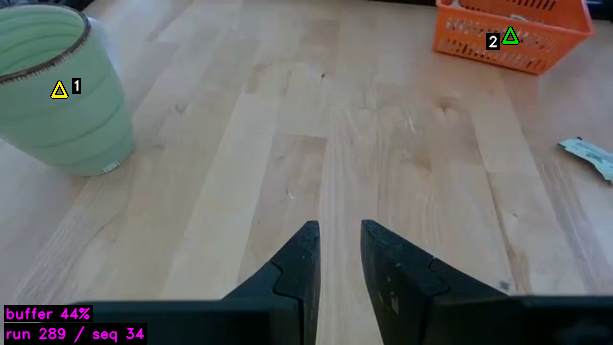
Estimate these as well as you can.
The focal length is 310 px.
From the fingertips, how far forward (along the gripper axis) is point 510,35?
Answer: 0.260 meters
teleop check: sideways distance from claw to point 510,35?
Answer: 0.202 meters to the right
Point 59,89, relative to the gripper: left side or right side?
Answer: left
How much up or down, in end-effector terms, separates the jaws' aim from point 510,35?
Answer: 0.084 meters up
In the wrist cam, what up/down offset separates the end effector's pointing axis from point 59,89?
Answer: 0.041 meters up
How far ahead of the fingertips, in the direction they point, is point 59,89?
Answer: 0.091 meters
